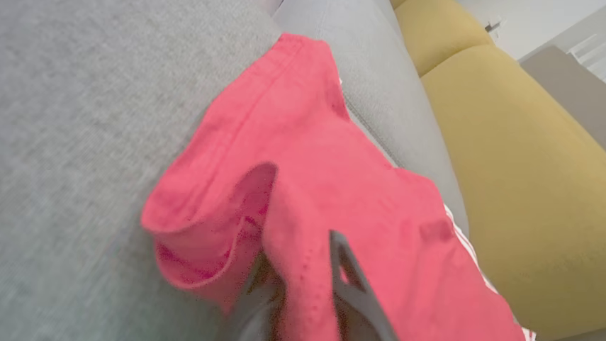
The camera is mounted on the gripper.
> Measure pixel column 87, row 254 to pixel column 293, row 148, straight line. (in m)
Somewhere around 0.117 m.
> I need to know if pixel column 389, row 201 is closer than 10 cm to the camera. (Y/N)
N.
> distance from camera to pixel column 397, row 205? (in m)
Estimated at 0.245 m.
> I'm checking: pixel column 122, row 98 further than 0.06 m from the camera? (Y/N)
Y.
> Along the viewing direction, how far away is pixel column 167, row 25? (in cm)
17.3 cm.
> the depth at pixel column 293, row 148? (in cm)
Maybe 19.1 cm.
